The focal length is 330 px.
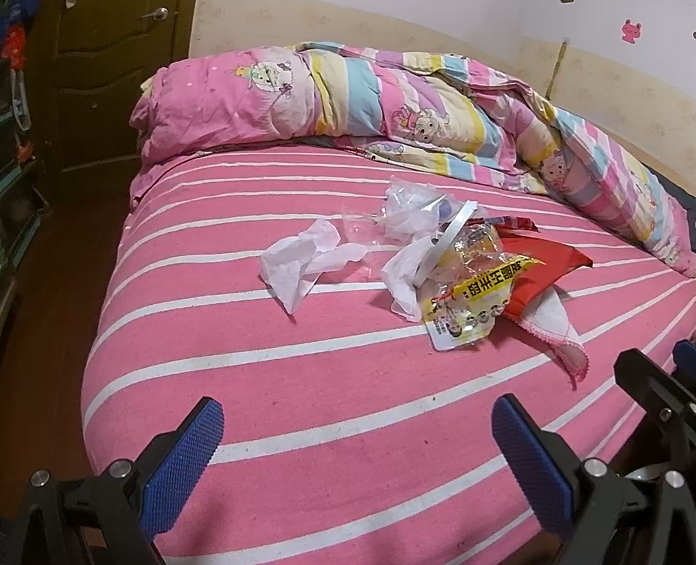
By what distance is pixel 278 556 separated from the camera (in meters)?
0.14

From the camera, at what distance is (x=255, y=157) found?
547 mm

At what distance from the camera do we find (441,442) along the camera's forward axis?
20.4 centimetres

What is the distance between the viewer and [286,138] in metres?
0.61

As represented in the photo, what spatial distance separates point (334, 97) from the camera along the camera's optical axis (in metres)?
0.59

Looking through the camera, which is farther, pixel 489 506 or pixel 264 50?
pixel 264 50

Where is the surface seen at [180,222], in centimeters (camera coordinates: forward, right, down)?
(34.7, -19.5, -7.3)

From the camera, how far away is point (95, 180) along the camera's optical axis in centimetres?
124.3

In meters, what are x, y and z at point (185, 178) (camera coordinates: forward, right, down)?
(0.449, -0.251, -0.165)

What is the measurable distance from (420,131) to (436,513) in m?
0.68

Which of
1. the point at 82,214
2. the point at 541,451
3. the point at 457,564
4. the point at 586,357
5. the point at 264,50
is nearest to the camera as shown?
the point at 541,451

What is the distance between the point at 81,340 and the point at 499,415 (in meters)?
1.11

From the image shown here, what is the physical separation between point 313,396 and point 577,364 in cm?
25.3

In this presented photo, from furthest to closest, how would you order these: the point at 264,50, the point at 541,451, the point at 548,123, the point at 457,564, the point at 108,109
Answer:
the point at 108,109 → the point at 548,123 → the point at 264,50 → the point at 457,564 → the point at 541,451

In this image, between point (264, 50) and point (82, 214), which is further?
point (82, 214)

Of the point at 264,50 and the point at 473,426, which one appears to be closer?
the point at 473,426

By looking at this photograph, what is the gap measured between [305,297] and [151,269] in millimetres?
157

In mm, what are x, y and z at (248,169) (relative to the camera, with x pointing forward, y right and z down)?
(496, -160, -185)

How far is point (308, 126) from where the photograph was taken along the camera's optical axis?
609 millimetres

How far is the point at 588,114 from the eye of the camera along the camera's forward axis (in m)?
1.40

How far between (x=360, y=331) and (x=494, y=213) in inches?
16.96

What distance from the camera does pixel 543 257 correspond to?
30.2 cm

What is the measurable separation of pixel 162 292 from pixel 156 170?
1.270 feet
